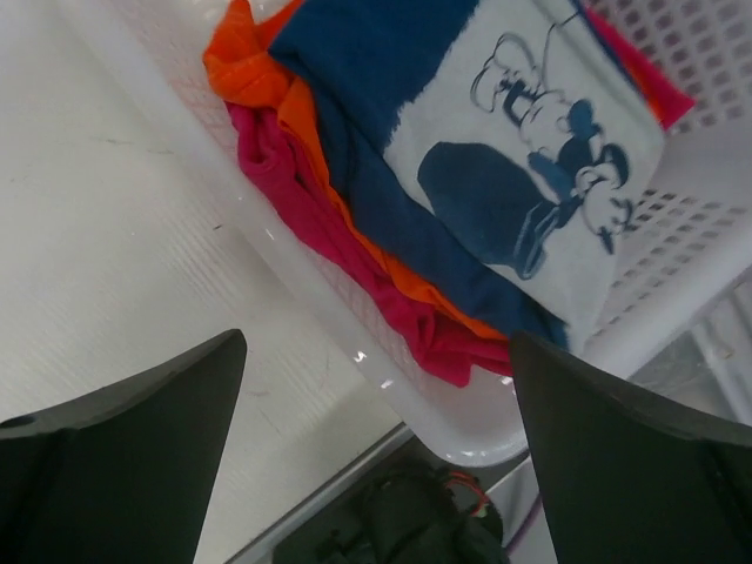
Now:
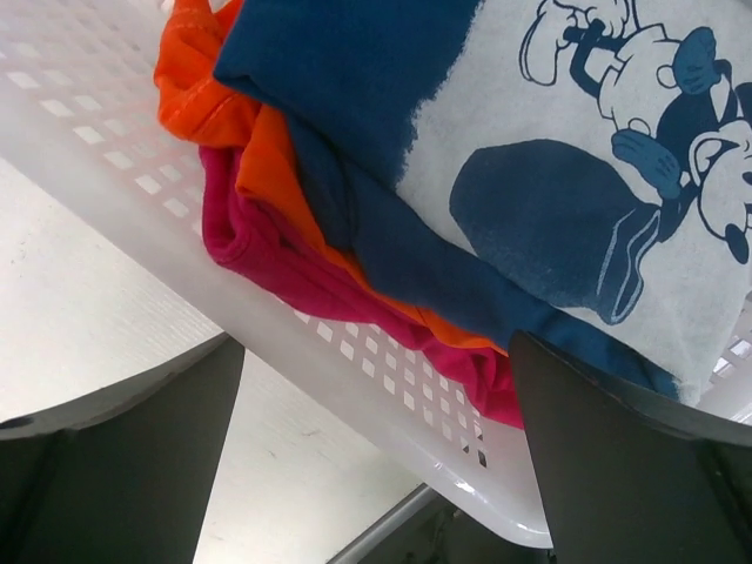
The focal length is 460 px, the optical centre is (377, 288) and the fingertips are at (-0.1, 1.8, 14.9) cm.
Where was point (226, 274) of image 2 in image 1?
[250, 192]
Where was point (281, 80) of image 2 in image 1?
[317, 62]
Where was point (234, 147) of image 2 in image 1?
[265, 108]
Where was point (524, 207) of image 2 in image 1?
[468, 187]
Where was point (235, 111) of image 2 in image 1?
[271, 83]
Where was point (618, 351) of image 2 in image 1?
[525, 302]
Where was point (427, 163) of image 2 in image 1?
[406, 142]
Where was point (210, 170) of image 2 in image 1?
[245, 121]
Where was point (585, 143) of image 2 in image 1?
[510, 155]
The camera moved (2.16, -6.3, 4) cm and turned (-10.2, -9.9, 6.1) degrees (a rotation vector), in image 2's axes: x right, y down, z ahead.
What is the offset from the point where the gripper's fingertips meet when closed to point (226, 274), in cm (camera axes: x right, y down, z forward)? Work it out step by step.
Match in image 1: (250, 192)
Lens distortion: small
Corrected for the turn = (250, 192) rotated by (10.2, 9.9, -6.1) degrees = (314, 118)
Disparity in y = 118 - 274 = -156 px
Pixels from centre = 118 - 288 = -170 px
Depth = (focal length * move down - pixels from centre * move ahead) / disparity = (460 * (-6.3) - (-170) * 4) / (-156) = (-2898 - (-680)) / (-156) = -2218 / (-156) = 14.2 cm
Right of the camera = (x - centre x) * depth / focal length = (226 - 377) * 14.2 / 460 = -4.7 cm
Down from the camera = (y - centre y) * depth / focal length = (274 - 288) * 14.2 / 460 = -0.4 cm
From the fingertips = (right, down, depth) - fingertips = (-4.7, -0.4, 14.2) - (-0.1, 1.8, 14.9) = (-4.6, -2.2, -0.7) cm
Between the fingers? no
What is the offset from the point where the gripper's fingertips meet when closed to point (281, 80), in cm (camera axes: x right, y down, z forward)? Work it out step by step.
Match in image 1: (317, 62)
Lens distortion: small
Corrected for the turn = (317, 62) rotated by (10.2, 9.9, -6.1) degrees = (364, -42)
Disparity in y = -42 - 80 = -122 px
Pixels from centre = -42 - 288 = -330 px
Depth = (focal length * move down - pixels from centre * move ahead) / disparity = (460 * (-6.3) - (-330) * 4) / (-122) = (-2898 - (-1320)) / (-122) = -1578 / (-122) = 12.9 cm
Right of the camera = (x - centre x) * depth / focal length = (281 - 377) * 12.9 / 460 = -2.7 cm
Down from the camera = (y - centre y) * depth / focal length = (80 - 288) * 12.9 / 460 = -5.8 cm
From the fingertips = (right, down, depth) - fingertips = (-2.7, -5.8, 12.9) - (-0.1, 1.8, 14.9) = (-2.6, -7.6, -2.0) cm
Between the fingers? no
